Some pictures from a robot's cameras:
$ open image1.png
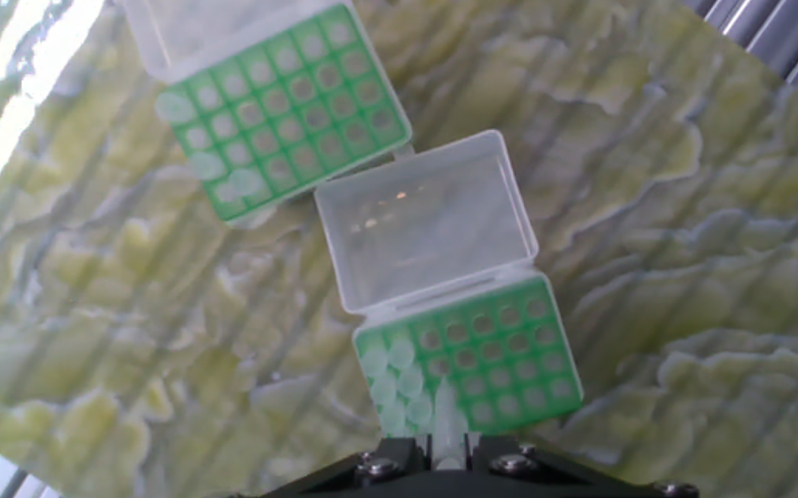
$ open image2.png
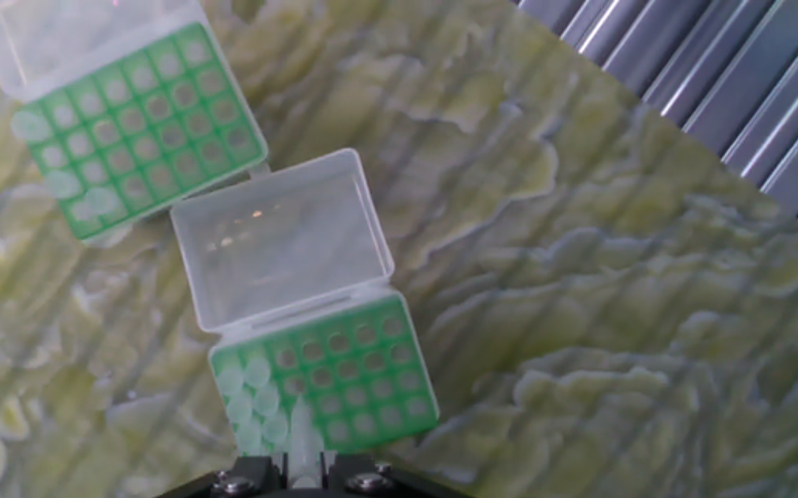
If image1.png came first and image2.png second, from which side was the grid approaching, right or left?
right
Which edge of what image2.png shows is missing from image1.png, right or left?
right
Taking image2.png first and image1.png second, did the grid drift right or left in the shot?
right
